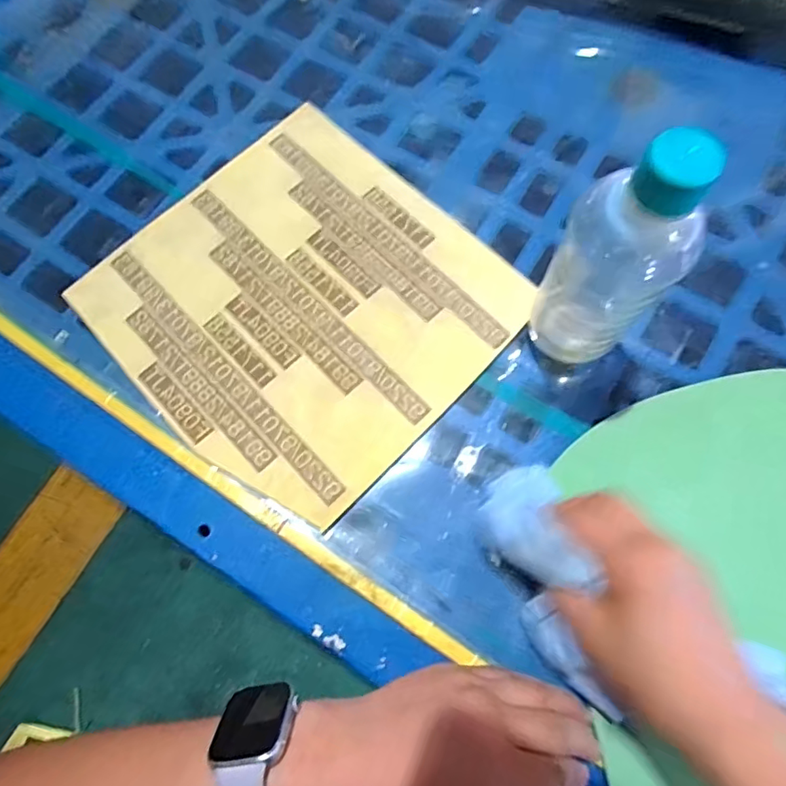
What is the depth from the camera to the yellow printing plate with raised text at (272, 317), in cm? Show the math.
Opposite edges: (423, 195), (179, 439)
Real size across the view ~ 25.7 cm
Size in pixels = sqrt((423 - 179)**2 + (439 - 195)**2) = 345 px
Focal length ~ 520 px
Depth = focal length * real size / size in pixels = 520 * 25.7 / 345 = 38.7 cm
